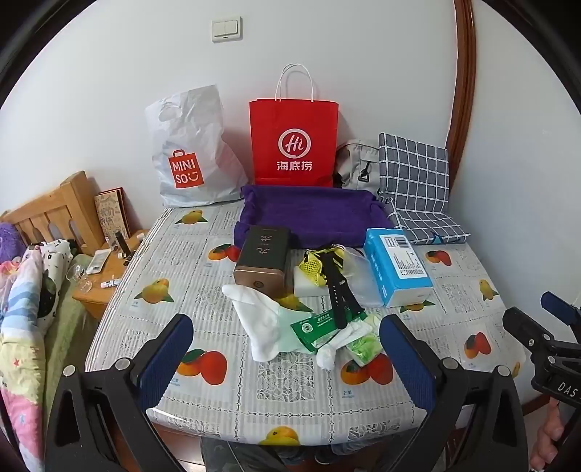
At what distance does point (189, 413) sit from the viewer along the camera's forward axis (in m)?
0.224

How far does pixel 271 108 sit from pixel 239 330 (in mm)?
504

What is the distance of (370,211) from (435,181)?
0.852 feet

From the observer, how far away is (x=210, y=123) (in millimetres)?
432

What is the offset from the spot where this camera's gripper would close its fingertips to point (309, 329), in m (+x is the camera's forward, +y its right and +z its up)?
(0.189, 0.034, -0.081)

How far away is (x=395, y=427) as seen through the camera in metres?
0.211

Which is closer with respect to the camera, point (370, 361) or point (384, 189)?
point (370, 361)

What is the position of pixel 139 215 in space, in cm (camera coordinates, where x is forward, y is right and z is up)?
(78.3, -61.7, 15.2)

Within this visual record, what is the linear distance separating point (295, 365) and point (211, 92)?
55.3 centimetres

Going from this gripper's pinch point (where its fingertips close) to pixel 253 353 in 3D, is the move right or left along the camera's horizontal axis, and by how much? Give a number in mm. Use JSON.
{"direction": "left", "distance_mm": 45}

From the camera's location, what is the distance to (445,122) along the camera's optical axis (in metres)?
0.570

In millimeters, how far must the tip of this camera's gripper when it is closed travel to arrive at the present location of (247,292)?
207

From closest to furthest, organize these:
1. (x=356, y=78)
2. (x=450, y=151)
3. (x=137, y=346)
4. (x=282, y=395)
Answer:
(x=282, y=395), (x=137, y=346), (x=356, y=78), (x=450, y=151)

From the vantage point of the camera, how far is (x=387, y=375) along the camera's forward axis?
0.893 ft

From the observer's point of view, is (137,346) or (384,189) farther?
(384,189)

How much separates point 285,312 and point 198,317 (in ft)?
0.486

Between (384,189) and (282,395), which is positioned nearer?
(282,395)

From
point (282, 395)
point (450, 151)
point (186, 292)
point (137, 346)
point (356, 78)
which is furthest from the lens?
point (450, 151)

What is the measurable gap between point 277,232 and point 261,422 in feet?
1.031

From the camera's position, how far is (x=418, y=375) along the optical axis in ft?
0.206

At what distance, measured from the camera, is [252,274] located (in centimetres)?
34.4

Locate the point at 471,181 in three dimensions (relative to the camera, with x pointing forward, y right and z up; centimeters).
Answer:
(57.0, 66.6, 25.5)

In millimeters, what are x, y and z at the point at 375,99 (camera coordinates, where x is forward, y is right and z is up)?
(548, 281, 485)

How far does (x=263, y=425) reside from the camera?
8.79 inches

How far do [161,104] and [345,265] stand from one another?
53.8cm

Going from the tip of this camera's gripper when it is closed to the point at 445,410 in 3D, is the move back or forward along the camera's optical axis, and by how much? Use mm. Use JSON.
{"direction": "back", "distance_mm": 91}

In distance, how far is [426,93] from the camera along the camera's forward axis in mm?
506
